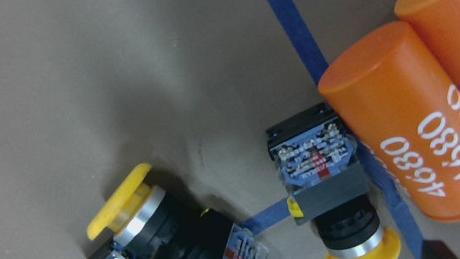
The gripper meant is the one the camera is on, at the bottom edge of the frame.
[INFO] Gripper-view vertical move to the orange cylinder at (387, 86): up
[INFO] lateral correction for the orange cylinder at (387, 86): 34 mm right
